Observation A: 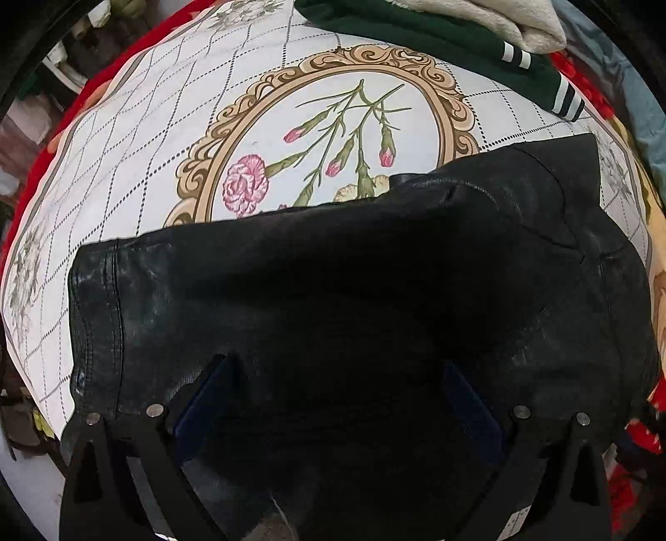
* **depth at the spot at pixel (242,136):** 176 mm
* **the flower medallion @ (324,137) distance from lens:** 174 mm
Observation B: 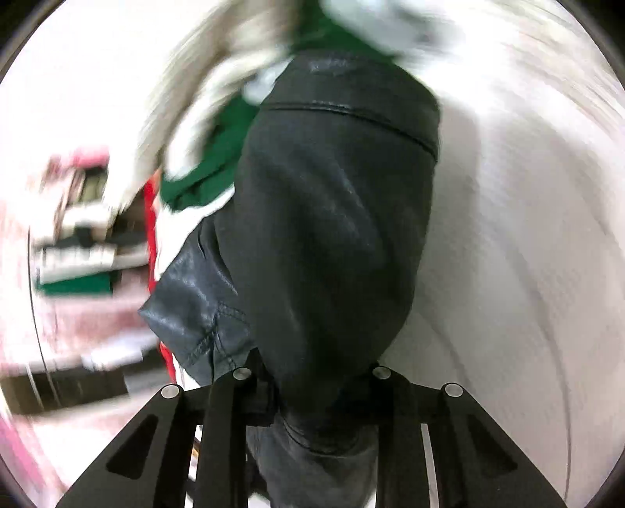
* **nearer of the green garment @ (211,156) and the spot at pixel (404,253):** The spot at pixel (404,253)
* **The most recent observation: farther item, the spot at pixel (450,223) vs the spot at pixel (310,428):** The spot at pixel (450,223)
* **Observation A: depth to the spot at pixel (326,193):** 168 mm
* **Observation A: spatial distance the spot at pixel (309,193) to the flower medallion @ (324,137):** 52 mm
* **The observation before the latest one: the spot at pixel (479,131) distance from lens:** 171 mm
